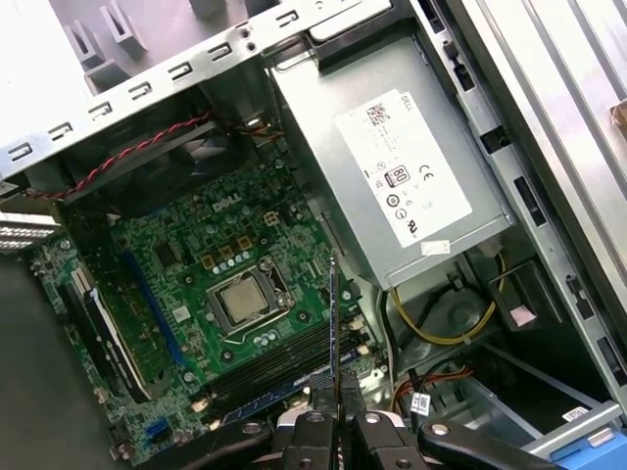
Query: Figure out whether pixel column 62, row 335 or pixel column 346, row 386 is nearer the camera.
Result: Pixel column 346, row 386 is closest.
Query: what is distance of pixel column 528, row 20 to the camera
In cm, please.
Result: Around 19.0 cm.
Query: For pixel column 470, row 123 and pixel column 25, row 241, which is farther from the camera?
Result: The more distant is pixel column 25, row 241.
Query: Tell me: pixel column 525, row 364 or pixel column 548, row 415, which is nearer the camera?
Result: Pixel column 548, row 415 is nearer the lens.
